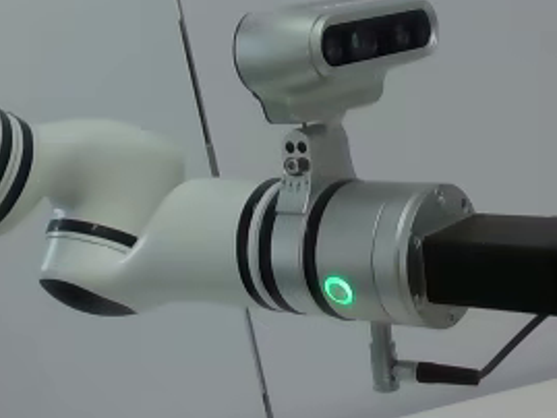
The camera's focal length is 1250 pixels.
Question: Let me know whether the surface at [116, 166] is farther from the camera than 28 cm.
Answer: yes

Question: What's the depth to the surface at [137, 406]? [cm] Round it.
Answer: 86 cm

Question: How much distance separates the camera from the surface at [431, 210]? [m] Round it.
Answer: 0.51 m

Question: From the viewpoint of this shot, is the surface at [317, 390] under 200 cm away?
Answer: yes

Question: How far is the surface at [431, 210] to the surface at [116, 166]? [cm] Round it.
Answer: 17 cm

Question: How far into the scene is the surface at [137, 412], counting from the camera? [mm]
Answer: 864 mm

